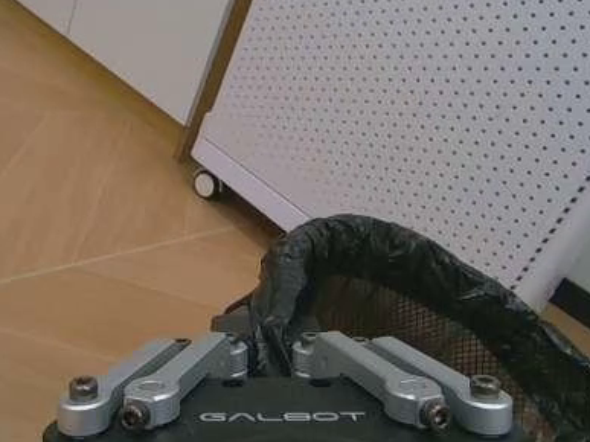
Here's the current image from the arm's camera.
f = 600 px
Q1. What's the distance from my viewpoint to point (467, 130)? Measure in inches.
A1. Approximately 29.2 inches.

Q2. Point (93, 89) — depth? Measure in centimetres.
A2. Approximately 122.7 centimetres.

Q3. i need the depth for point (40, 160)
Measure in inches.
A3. Approximately 36.0 inches.

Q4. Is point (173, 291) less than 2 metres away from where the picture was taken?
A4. Yes.

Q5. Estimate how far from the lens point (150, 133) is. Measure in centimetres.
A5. Approximately 115.1 centimetres.

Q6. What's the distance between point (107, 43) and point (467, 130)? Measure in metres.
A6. Approximately 0.736 metres.

